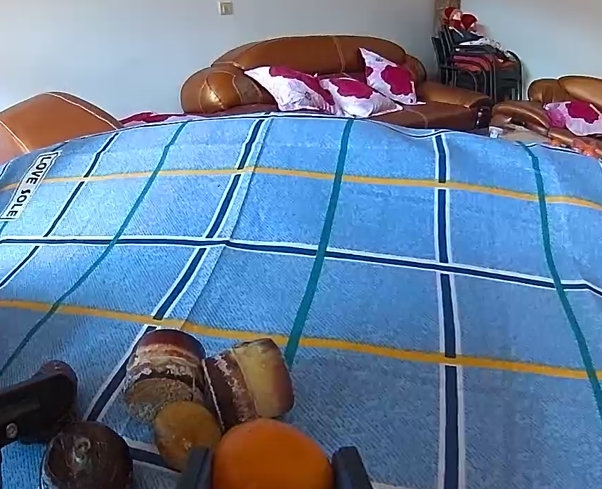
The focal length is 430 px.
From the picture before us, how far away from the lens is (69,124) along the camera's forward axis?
3.491ft

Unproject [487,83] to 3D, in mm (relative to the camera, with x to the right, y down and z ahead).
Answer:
(1582, -1454, 3297)

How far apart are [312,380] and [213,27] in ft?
9.124

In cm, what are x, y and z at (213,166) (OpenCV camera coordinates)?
(-7.1, -6.7, 35.3)

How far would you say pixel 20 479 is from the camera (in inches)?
5.24

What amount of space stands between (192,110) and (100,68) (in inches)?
23.55

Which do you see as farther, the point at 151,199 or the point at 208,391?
the point at 151,199

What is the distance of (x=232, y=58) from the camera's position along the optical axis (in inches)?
97.99

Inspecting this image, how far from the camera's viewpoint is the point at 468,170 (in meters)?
0.314

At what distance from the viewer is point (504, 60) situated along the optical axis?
3.323 meters

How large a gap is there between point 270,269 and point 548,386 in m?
0.170

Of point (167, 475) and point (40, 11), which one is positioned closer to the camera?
point (167, 475)

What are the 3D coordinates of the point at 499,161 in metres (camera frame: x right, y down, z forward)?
(0.157, -0.073, 0.317)

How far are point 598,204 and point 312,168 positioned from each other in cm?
22.8

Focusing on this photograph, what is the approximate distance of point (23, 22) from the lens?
1710 millimetres

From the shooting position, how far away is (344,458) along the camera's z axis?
9.9 centimetres

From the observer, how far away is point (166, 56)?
92.39 inches

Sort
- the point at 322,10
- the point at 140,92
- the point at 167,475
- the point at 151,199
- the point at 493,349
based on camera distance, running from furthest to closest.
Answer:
the point at 322,10
the point at 140,92
the point at 151,199
the point at 493,349
the point at 167,475

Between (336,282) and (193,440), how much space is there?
0.134 metres

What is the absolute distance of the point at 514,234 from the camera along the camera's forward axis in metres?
0.279

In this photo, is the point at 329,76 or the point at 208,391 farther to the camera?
the point at 329,76

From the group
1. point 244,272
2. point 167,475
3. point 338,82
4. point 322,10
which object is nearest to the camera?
point 167,475

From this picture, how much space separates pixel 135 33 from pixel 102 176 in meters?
2.285
